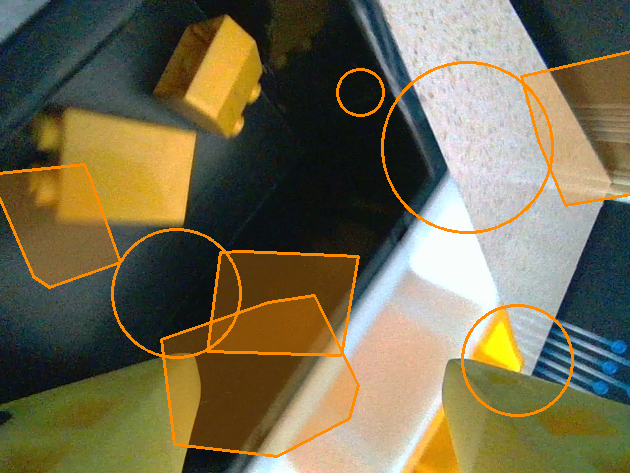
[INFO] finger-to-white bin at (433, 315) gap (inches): 6.6
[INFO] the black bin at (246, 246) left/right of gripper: left
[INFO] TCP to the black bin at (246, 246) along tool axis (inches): 3.6
